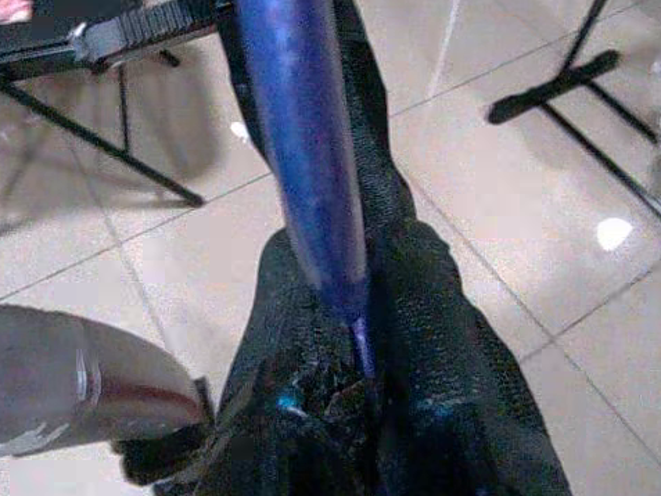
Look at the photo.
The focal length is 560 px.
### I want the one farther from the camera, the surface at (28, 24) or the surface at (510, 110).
surface at (510, 110)

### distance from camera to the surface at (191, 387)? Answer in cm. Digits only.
54.4

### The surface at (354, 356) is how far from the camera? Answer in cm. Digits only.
6.7

